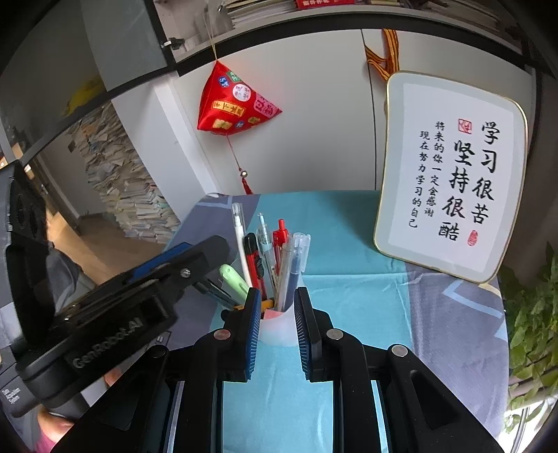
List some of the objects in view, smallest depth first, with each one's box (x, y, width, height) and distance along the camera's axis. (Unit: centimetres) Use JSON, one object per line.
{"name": "pen", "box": [283, 233, 28, 78], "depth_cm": 15.2}
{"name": "pen", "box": [275, 241, 17, 71], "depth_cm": 16.9}
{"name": "pen", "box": [273, 219, 16, 56], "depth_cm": 17.8}
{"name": "white pen holder", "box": [258, 276, 46, 70], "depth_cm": 18.0}
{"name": "pen", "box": [257, 213, 20, 82], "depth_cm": 18.4}
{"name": "pen", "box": [244, 232, 23, 68], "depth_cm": 19.2}
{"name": "red triangular hanging ornament", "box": [197, 60, 85, 134], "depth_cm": 38.0}
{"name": "stack of papers", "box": [67, 102, 113, 142], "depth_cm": 86.2}

